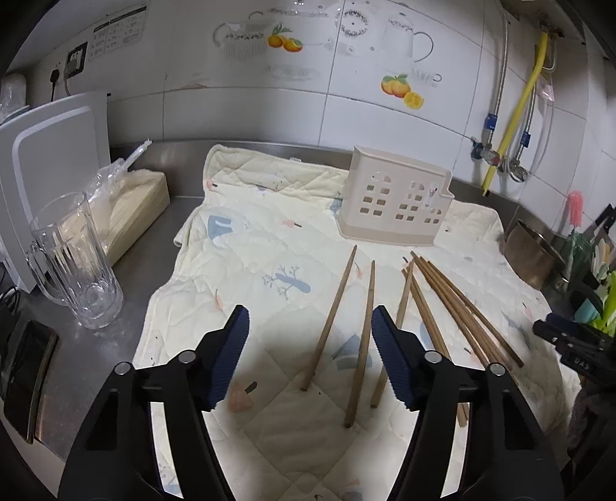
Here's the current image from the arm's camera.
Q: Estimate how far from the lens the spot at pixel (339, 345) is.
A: The spot at pixel (339, 345) sits 222 mm from the camera.
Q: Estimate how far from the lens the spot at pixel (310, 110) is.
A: The spot at pixel (310, 110) sits 394 mm from the camera.
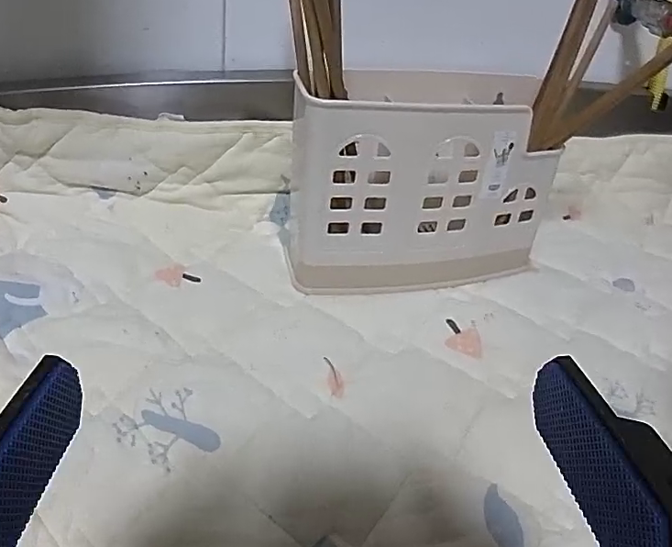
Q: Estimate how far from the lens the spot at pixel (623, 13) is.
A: The spot at pixel (623, 13) sits 462 mm from the camera.
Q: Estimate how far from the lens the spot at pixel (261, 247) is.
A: The spot at pixel (261, 247) sits 434 mm from the camera.
